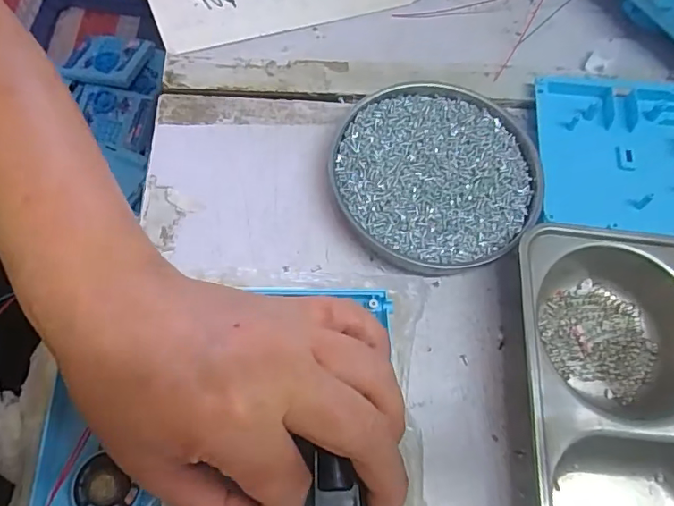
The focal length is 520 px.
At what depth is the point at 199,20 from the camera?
0.394 metres

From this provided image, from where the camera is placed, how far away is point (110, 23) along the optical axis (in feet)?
4.206

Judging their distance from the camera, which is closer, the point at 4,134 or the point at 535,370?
the point at 4,134

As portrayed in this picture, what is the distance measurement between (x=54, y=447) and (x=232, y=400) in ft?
0.410

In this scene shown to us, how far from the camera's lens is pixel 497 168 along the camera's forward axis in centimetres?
34.3

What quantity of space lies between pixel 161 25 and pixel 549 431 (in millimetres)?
376

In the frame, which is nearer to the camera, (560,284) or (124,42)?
(560,284)

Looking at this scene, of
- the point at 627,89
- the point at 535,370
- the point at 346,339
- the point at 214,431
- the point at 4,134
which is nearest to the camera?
the point at 214,431

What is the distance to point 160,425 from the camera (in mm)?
172

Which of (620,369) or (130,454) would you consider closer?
(130,454)

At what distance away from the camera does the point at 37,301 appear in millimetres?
197

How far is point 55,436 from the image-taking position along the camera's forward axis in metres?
0.239

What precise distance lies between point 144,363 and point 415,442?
146 millimetres

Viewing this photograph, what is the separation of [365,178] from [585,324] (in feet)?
0.541

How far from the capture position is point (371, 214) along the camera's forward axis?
32.9cm

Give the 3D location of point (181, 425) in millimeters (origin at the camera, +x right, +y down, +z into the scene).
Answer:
(-50, 56, 168)

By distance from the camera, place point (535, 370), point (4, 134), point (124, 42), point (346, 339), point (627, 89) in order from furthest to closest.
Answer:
point (124, 42) → point (627, 89) → point (535, 370) → point (4, 134) → point (346, 339)

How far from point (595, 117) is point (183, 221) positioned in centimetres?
29.7

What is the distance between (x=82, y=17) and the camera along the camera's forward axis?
127.4 cm

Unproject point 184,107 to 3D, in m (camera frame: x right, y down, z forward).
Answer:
(-0.108, -0.103, 0.366)

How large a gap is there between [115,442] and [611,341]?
27.7 centimetres

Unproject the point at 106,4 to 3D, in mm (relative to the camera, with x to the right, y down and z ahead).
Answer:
(-555, -599, 1245)

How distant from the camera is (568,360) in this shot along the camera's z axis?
307mm
